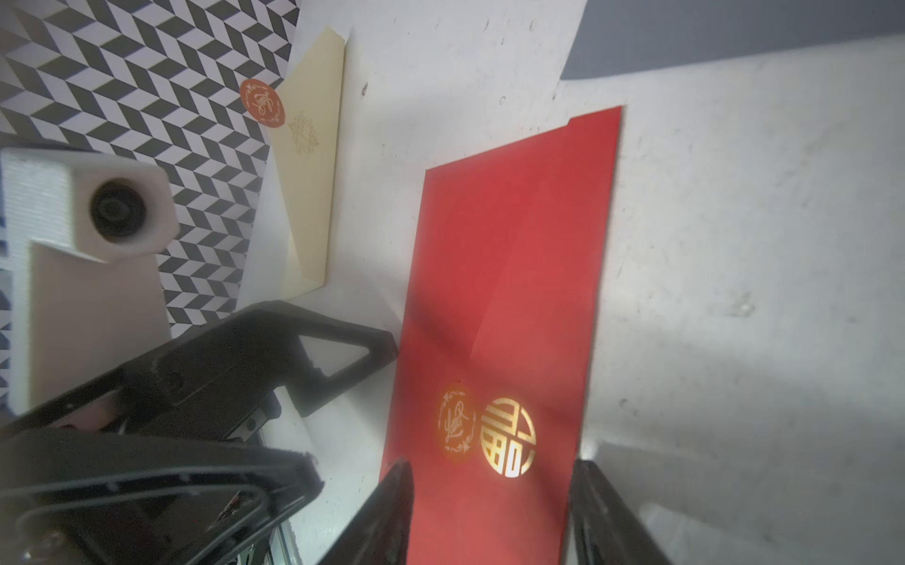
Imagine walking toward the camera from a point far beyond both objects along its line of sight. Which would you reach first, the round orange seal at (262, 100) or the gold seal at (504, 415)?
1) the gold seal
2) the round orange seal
2
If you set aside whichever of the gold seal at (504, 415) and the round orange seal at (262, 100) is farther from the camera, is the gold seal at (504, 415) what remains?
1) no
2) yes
2
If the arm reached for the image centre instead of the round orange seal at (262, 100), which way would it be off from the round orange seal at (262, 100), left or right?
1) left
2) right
2
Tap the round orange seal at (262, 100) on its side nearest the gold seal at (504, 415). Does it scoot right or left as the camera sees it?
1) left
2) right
1
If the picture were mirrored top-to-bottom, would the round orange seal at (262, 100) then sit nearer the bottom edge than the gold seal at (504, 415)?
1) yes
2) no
1
